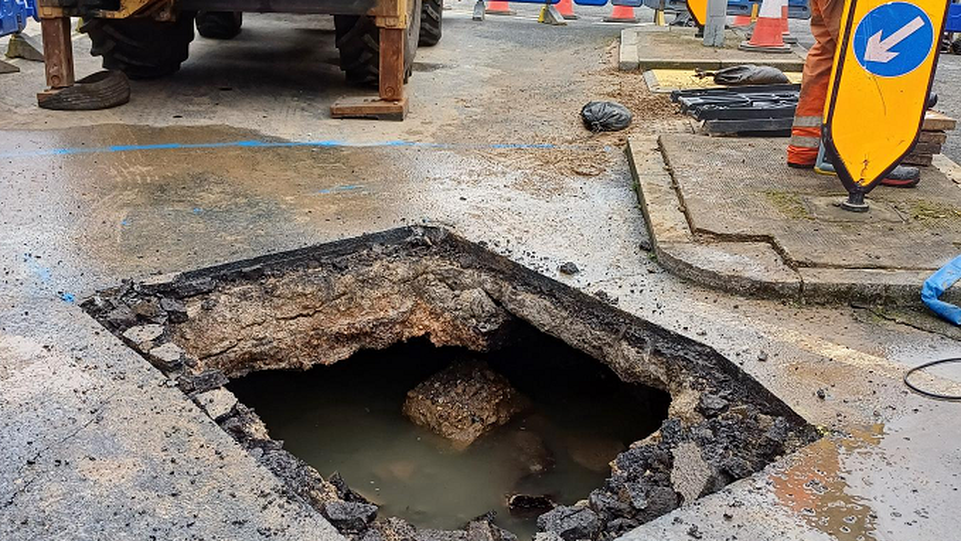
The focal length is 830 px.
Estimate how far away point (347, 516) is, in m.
2.318
